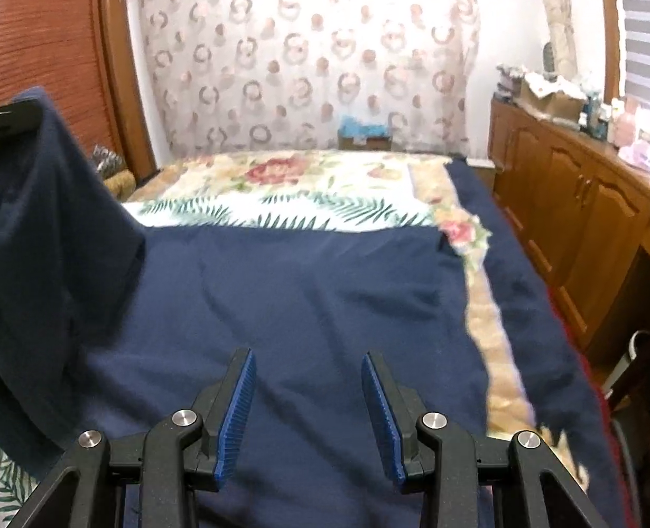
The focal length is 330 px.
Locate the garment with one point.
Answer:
(296, 304)

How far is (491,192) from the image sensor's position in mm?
1969

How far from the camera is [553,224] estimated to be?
4.043 feet

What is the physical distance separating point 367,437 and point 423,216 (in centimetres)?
27.5

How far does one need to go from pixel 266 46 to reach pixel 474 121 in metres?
1.44

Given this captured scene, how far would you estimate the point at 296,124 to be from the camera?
6.681 feet

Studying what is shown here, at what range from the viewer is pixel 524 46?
4.906 ft

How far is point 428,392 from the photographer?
0.548 feet

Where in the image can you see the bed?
(316, 192)

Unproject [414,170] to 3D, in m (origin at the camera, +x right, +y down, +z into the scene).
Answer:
(0.365, -0.377, 1.252)

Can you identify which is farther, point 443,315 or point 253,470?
point 443,315

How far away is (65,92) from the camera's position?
0.83m

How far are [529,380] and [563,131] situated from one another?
3.983ft

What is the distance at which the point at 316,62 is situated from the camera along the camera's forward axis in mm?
1788

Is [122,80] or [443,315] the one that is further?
[122,80]

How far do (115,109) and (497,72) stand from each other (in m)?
2.21

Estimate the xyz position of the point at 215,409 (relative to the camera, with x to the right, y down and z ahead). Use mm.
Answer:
(-28, 38, 76)

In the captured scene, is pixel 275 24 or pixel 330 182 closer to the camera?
pixel 330 182

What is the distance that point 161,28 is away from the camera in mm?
1625
